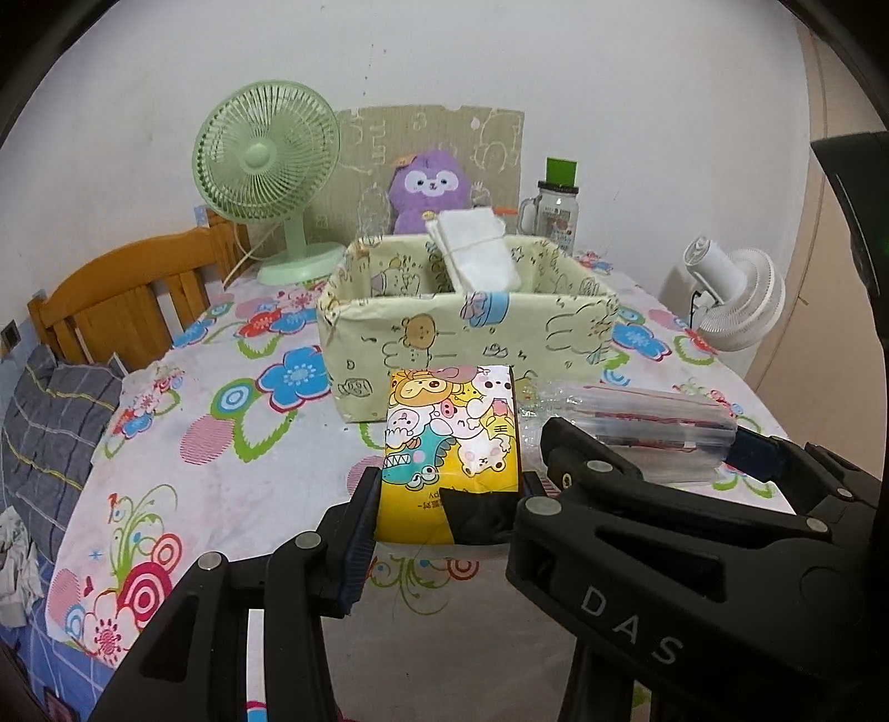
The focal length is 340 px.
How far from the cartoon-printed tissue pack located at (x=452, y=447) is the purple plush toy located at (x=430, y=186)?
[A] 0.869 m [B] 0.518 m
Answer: [B]
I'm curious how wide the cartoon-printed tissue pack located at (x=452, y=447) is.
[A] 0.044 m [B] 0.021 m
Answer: [A]
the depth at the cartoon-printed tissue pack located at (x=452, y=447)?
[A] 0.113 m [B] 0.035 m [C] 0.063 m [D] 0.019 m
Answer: [A]
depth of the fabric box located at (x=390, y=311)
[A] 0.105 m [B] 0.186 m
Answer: [B]
